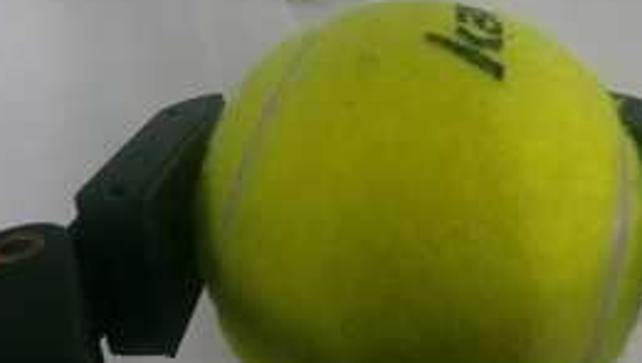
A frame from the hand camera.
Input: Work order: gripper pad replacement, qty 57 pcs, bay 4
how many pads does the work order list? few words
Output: 57 pcs
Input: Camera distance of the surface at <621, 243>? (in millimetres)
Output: 66 mm
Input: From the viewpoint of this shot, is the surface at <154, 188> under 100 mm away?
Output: yes
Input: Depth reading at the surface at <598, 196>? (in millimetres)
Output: 64 mm
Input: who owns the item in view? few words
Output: Can't tell from the photo.
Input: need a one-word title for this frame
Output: Grasp
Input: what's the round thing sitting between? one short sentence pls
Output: It is between the dark gripper fingers.
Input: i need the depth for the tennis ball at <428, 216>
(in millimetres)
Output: 62 mm
